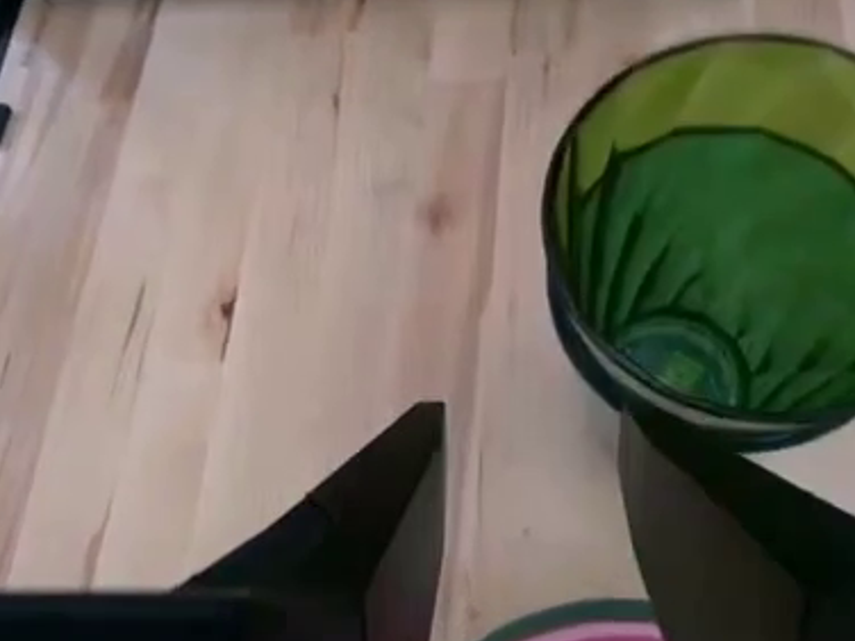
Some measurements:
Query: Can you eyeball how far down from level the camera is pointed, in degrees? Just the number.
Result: 68
